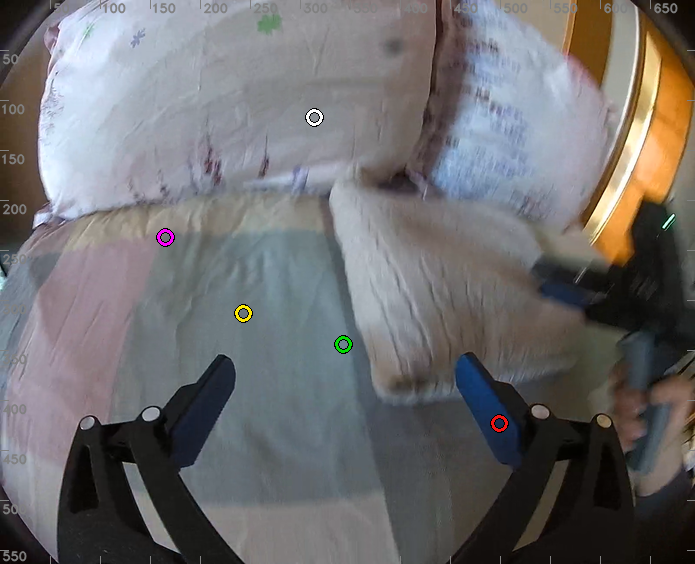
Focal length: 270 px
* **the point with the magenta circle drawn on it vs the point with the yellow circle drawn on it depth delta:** 3.6 cm.
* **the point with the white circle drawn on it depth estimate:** 24.7 cm.
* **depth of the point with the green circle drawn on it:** 18.2 cm.
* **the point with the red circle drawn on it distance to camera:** 6.9 cm.
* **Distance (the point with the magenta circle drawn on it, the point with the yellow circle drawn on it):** 13.2 cm.
